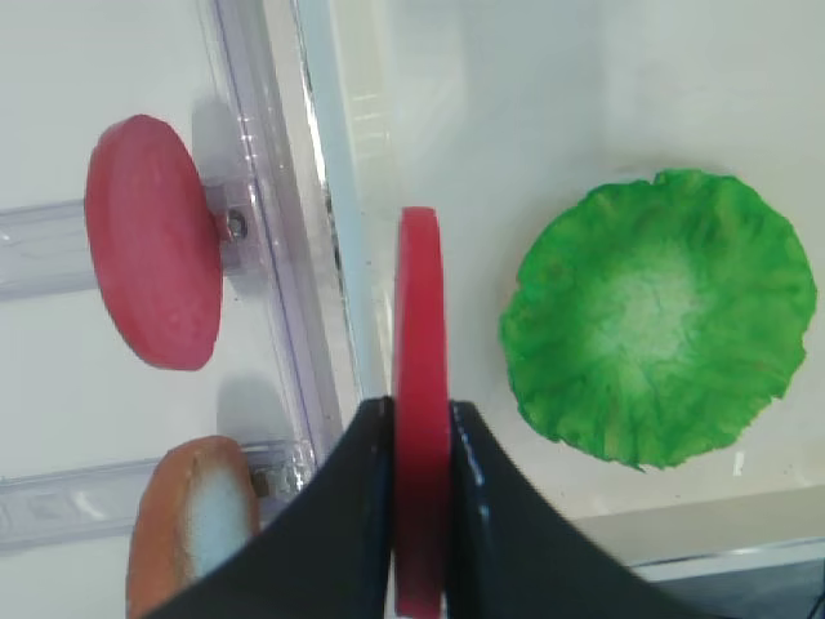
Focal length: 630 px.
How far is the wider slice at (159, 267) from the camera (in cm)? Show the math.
True size ≈ 7.3 cm
Endpoints: (127, 120), (182, 369)
Size in pixels = sqrt((182 - 127)^2 + (369 - 120)^2) = 255 px
Distance = focal length * true size / size in pixels = 630 * 7.3 / 255 = 18.0 cm
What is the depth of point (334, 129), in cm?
23.4
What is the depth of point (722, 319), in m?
0.240
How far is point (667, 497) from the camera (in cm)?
29.2
